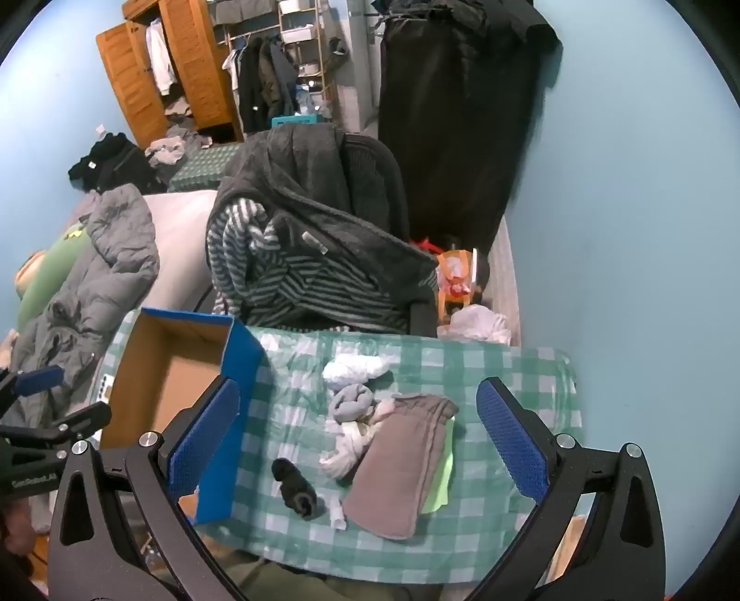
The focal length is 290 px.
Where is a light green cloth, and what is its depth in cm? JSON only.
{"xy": [438, 497], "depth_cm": 31.1}
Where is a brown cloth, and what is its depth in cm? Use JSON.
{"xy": [391, 482], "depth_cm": 30.1}
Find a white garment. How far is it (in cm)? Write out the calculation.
Position in the image: (345, 370)
Edge pixels: (323, 377), (383, 359)
Size in the image = √((383 - 323)² + (377 - 359)²) = 63 px
Physical size ≈ 9.1 cm
Distance from the camera = focal length × physical size / size in the image = 290 × 9.1 / 63 = 41.9 cm
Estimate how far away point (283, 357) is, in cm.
46.1
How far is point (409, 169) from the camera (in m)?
0.971
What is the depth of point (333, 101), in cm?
191.6
